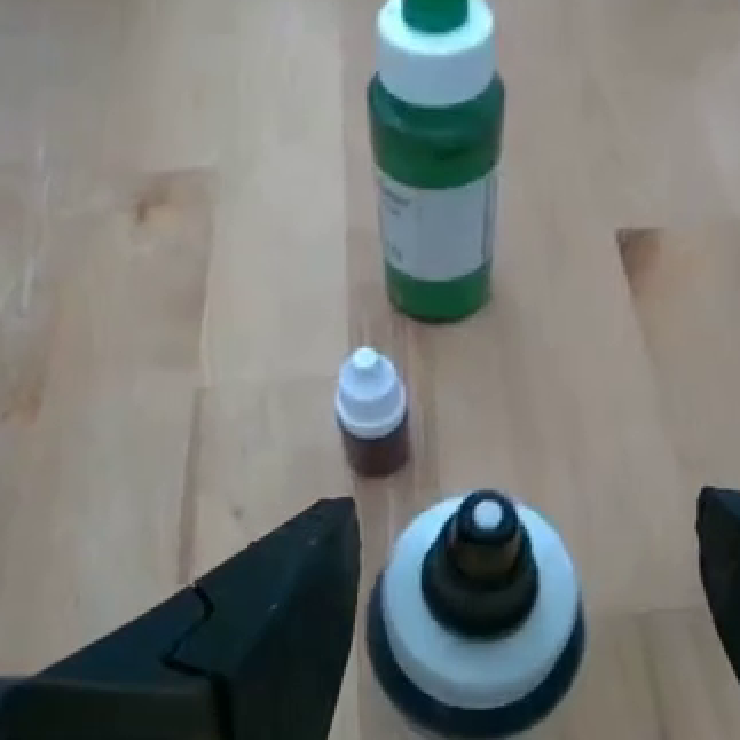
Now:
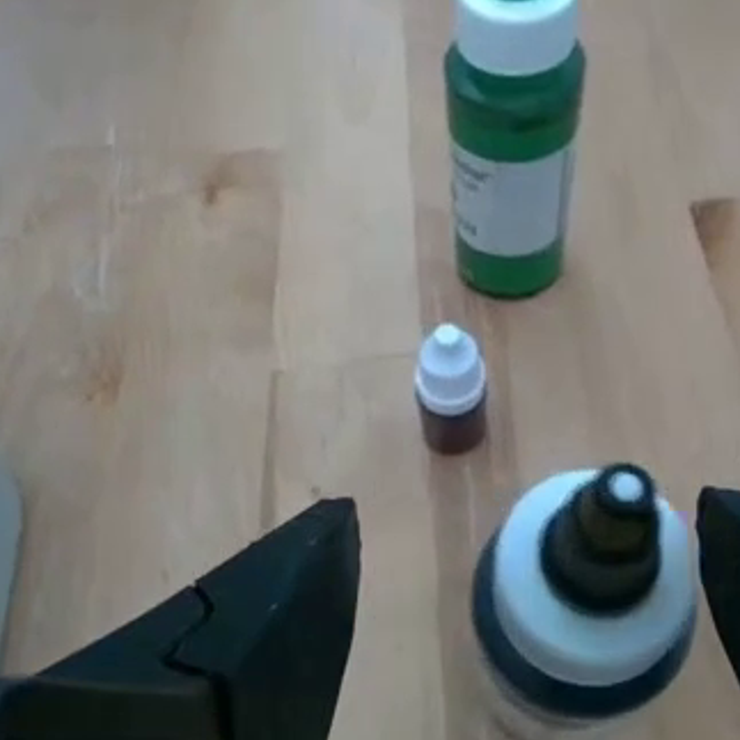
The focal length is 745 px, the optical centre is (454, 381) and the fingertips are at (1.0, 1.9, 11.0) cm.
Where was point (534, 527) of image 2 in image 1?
[417, 556]
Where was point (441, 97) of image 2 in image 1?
[365, 123]
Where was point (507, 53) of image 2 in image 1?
[427, 84]
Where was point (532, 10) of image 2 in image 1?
[450, 43]
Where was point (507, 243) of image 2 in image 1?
[432, 268]
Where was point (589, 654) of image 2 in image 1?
[474, 678]
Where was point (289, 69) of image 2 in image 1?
[226, 88]
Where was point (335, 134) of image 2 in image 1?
[270, 151]
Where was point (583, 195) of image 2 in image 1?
[508, 222]
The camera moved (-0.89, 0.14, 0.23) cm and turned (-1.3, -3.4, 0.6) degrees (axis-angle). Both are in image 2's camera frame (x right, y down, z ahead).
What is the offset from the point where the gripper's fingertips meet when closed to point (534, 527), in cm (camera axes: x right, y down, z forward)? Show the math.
Match in image 1: (417, 556)
Lens distortion: small
Corrected for the turn = (417, 556) rotated by (1.3, 3.4, -0.6) degrees = (463, 538)
Shift in x = 463 - 534 = -71 px
Pixels from centre = 463 - 454 = 9 px
Depth = (focal length × move right - pixels from centre × move ahead) / shift = (745 × (-0.89) - 9 × 0.23) / (-71) = (-663.05 - 2.07) / (-71) = -665.12 / (-71) = 9.4 cm
Right of the camera = (x - centre x) × depth / focal length = (534 - 454) × 9.4 / 745 = 1.0 cm
Down from the camera = (y - centre y) × depth / focal length = (527 - 381) × 9.4 / 745 = 1.8 cm
From the fingertips = (right, down, depth) - fingertips = (1.0, 1.8, 9.4) - (1.0, 1.9, 11.0) = (0.0, -0.1, -1.6) cm
Between the fingers? yes
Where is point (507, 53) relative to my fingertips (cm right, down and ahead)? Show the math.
Match in image 1: (427, 84)
Lens distortion: small
Corrected for the turn = (427, 84) rotated by (1.3, 3.4, -0.6) degrees = (468, 64)
Shift in x = 468 - 507 = -39 px
Pixels from centre = 468 - 454 = 14 px
Depth = (focal length × move right - pixels from centre × move ahead) / shift = (745 × (-0.89) - 14 × 0.23) / (-39) = (-663.05 - 3.22) / (-39) = -666.27 / (-39) = 17.1 cm
Right of the camera = (x - centre x) × depth / focal length = (507 - 454) × 17.1 / 745 = 1.2 cm
Down from the camera = (y - centre y) × depth / focal length = (53 - 381) × 17.1 / 745 = -7.5 cm
From the fingertips = (right, down, depth) - fingertips = (1.2, -7.5, 17.1) - (1.0, 1.9, 11.0) = (0.2, -9.4, 6.1) cm
Between the fingers? no
